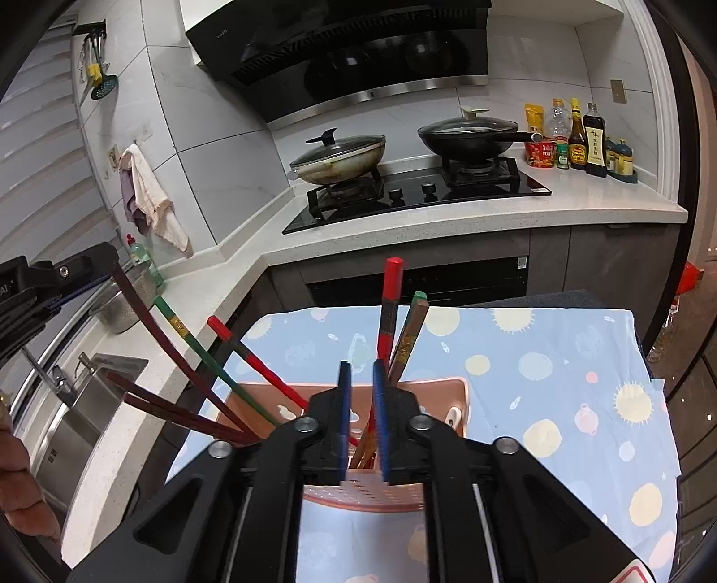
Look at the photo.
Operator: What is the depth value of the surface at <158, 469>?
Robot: From the lens, the surface at <158, 469> is about 308 mm away.
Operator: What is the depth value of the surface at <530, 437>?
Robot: From the lens, the surface at <530, 437> is about 236 mm away.
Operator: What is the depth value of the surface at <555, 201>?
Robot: From the lens, the surface at <555, 201> is about 533 mm away.
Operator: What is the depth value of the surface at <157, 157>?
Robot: From the lens, the surface at <157, 157> is about 551 mm away.
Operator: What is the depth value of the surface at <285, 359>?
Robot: From the lens, the surface at <285, 359> is about 434 mm away.
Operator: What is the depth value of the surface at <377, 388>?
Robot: From the lens, the surface at <377, 388> is about 101 mm away.
